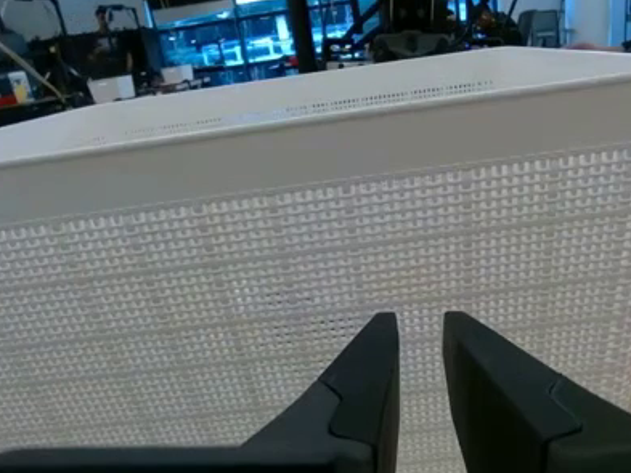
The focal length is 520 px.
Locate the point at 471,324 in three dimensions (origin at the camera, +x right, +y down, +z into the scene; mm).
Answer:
(29, 17, 96)

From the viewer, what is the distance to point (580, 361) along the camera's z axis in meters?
0.210

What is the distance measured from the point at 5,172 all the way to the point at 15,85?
4.426 meters

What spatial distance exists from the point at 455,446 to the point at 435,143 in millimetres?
143

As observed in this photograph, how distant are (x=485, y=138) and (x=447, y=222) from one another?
3.3 centimetres

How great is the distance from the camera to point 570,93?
0.540ft

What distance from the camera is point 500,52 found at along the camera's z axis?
1.323 feet

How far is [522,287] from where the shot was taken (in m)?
0.196

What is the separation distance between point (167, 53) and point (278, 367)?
5689 mm

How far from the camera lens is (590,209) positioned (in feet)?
0.593

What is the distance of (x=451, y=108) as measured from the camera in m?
0.169

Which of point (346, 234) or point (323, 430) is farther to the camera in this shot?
point (346, 234)

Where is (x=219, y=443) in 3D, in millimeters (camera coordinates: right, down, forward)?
(-43, 93, 239)

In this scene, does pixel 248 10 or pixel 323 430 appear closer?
pixel 323 430

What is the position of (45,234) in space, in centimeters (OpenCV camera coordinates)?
(-9.8, -0.1, 20.0)

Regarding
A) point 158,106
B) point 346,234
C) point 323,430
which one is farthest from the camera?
point 158,106

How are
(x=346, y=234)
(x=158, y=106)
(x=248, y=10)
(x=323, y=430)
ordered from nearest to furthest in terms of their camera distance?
(x=323, y=430)
(x=346, y=234)
(x=158, y=106)
(x=248, y=10)

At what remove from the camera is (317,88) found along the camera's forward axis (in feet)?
1.473

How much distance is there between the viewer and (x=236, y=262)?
199 mm

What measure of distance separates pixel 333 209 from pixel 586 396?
0.129 m

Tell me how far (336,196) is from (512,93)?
6.9 centimetres

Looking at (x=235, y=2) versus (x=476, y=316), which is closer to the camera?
(x=476, y=316)

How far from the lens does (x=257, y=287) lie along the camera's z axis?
0.664 feet
